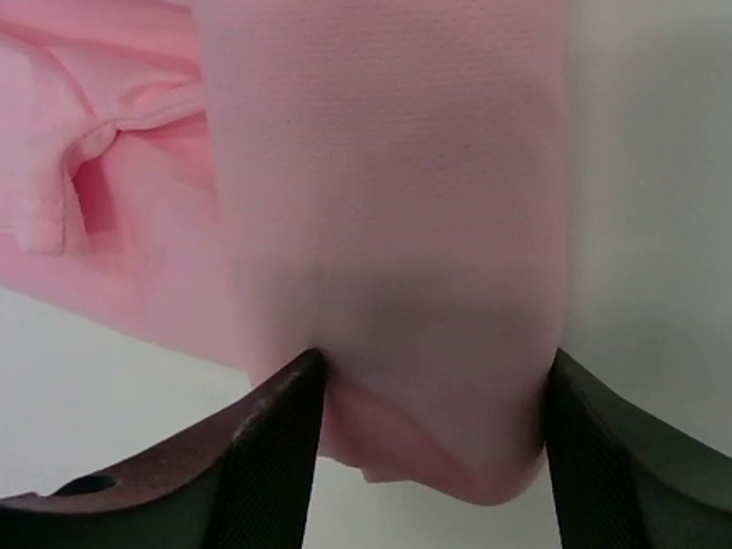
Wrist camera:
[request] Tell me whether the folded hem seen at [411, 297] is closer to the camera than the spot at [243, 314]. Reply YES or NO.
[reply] YES
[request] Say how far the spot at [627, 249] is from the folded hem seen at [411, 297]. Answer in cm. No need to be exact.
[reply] 4 cm
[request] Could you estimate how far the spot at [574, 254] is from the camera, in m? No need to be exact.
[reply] 0.13 m
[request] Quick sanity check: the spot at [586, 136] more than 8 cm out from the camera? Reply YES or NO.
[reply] YES
